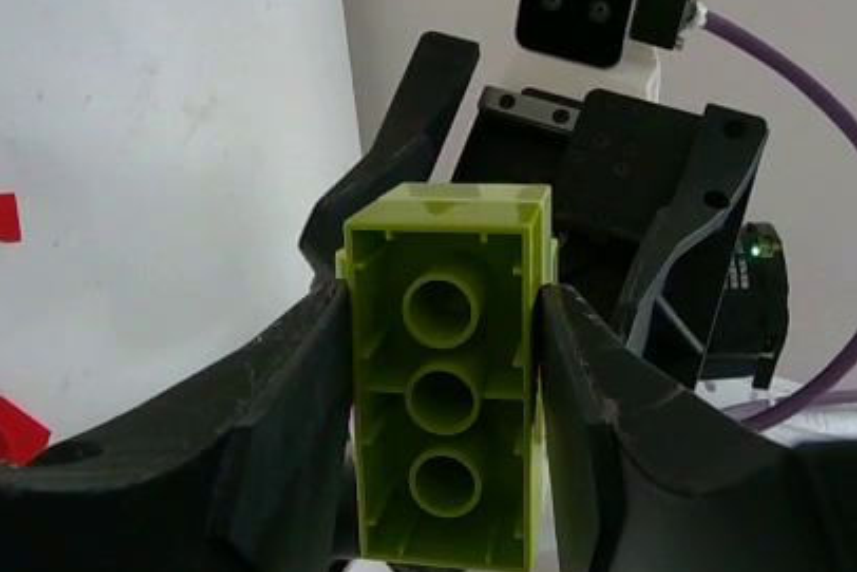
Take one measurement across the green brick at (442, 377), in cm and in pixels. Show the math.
True size ≈ 6.9 cm
Endpoints: (438, 564), (448, 185)
Size in the image = √((448 − 438)² + (564 − 185)²) = 379 px
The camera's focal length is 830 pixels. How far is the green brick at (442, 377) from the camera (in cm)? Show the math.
Distance from the camera = focal length × true size ÷ size in the image = 830 × 6.9 ÷ 379 = 15.1 cm
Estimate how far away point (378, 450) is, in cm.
14.8
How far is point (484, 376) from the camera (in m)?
0.139
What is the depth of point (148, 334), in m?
0.412
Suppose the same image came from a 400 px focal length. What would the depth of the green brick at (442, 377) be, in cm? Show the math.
Distance from the camera = focal length × true size ÷ size in the image = 400 × 6.9 ÷ 379 = 7.3 cm
